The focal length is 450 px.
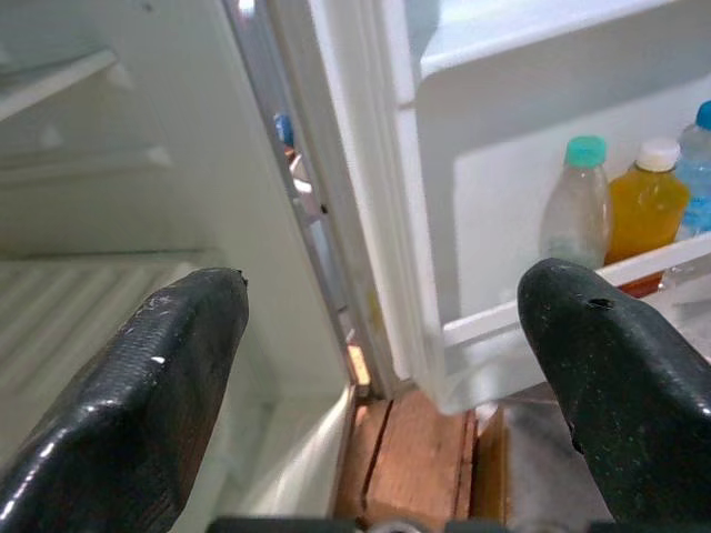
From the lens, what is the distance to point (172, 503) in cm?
6.8

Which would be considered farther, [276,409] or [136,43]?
[276,409]

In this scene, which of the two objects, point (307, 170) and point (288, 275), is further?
point (288, 275)

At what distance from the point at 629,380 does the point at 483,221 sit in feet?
1.132

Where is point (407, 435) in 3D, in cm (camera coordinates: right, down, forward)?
(6.1, 20.2, 53.7)

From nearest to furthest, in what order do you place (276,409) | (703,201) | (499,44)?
(499,44), (703,201), (276,409)

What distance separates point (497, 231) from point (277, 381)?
29.6 centimetres

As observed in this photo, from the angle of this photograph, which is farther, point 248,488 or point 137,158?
point 248,488

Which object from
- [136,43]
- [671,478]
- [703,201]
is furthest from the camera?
[703,201]

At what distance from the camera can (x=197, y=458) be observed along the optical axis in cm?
7.7

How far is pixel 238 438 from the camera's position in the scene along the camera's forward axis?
437 mm

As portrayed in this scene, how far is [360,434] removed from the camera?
53.6 centimetres

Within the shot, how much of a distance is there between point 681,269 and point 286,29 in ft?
1.312

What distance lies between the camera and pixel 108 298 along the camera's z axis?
12.72 inches

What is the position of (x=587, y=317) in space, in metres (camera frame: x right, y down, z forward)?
(0.039, 0.008, 0.076)

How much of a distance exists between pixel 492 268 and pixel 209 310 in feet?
1.267

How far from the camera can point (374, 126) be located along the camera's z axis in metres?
0.301

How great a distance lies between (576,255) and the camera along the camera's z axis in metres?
0.391

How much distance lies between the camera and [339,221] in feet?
1.251

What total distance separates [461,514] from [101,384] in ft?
1.804

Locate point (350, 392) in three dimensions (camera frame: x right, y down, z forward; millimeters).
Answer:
(-7, 147, 527)

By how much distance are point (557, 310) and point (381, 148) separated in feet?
0.792

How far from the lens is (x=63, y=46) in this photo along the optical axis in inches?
11.53
